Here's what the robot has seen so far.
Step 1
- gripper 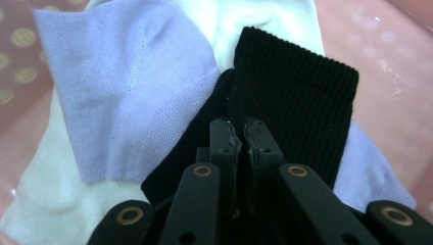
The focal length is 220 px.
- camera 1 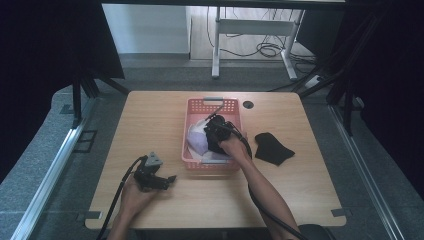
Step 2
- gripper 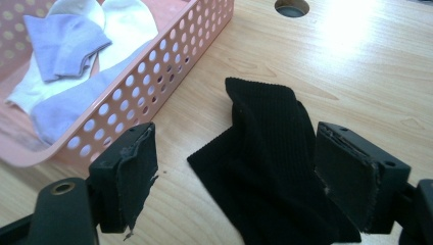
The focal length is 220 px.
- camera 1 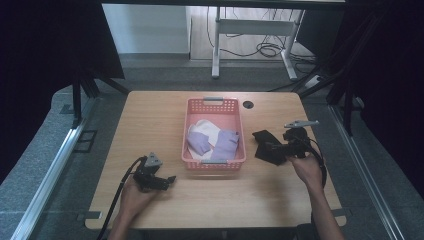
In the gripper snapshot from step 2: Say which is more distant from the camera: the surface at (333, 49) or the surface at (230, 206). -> the surface at (333, 49)
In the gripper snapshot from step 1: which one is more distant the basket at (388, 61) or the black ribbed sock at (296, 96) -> the basket
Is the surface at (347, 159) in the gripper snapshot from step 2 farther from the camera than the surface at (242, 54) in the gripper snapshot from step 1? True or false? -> false
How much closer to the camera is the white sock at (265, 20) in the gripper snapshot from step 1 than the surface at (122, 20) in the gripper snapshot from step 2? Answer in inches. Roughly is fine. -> 7 inches
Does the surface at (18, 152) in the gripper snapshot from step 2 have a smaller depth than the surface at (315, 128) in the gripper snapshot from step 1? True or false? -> false
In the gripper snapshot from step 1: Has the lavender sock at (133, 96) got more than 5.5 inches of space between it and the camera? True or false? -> false
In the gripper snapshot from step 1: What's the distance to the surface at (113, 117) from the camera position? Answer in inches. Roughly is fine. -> 4 inches
